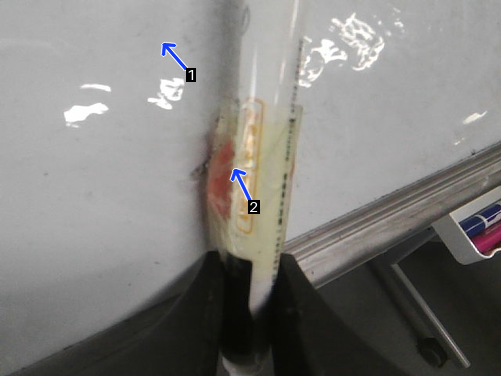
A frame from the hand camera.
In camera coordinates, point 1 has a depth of 0.105 metres.
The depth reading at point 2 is 0.096 metres.
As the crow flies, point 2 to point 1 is 0.040 metres.
